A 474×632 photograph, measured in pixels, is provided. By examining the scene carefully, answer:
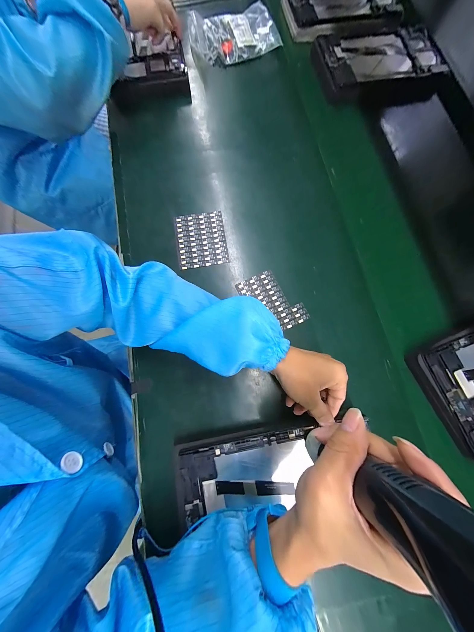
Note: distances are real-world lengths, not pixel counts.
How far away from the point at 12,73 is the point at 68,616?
61.8 cm

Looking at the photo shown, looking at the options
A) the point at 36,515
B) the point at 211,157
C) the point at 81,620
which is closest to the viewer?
the point at 36,515

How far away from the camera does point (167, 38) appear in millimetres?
409

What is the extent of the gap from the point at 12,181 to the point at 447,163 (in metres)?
1.439

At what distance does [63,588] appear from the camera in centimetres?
19.0

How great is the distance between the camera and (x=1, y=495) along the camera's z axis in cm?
15.6

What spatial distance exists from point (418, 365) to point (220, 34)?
2.478 ft

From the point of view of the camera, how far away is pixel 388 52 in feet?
1.445

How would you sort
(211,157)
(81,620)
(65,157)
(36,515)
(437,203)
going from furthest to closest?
(437,203)
(65,157)
(211,157)
(81,620)
(36,515)

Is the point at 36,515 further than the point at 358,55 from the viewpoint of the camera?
No

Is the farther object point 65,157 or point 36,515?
point 65,157

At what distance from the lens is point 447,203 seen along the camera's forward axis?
3.038 feet

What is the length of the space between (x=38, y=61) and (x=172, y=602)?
2.075 ft

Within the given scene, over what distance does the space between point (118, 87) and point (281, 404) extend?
25.72 inches

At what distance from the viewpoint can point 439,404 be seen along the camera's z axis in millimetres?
275

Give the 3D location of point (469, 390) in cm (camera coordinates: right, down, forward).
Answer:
(32.0, 10.2, 28.0)

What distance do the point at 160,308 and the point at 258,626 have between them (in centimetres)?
26.3

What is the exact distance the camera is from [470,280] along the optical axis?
0.985 metres

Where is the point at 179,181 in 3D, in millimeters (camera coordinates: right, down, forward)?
(-107, -248, 375)

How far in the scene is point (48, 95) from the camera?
290 millimetres

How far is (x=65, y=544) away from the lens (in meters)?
0.217

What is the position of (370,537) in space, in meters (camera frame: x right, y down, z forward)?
(0.078, 0.129, 0.118)

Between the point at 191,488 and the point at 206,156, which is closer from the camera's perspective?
the point at 191,488
